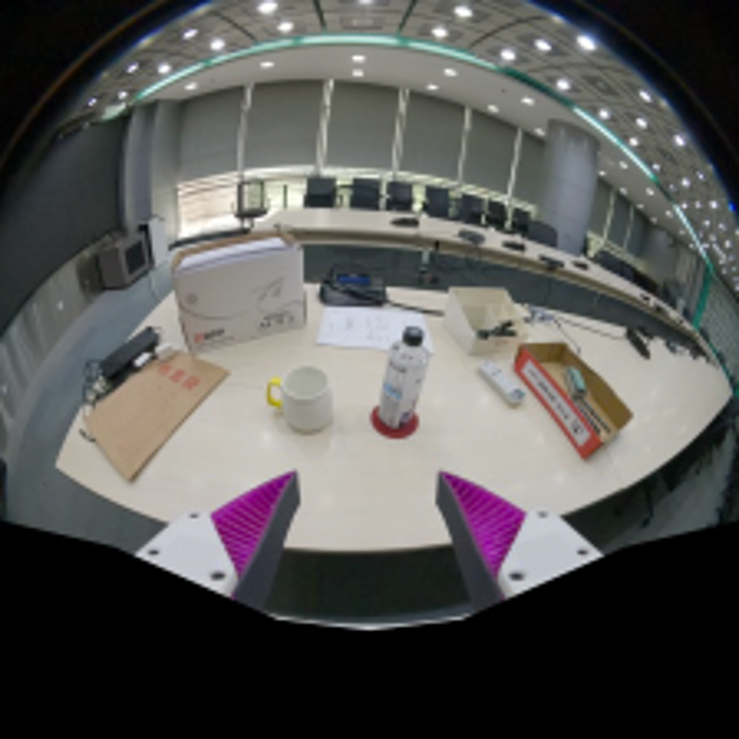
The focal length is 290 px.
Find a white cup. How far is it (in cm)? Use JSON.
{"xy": [305, 400], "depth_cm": 44.8}
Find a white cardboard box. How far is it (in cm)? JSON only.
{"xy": [249, 285], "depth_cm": 59.9}
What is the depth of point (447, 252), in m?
1.932
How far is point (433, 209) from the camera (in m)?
4.435
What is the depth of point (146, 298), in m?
2.597
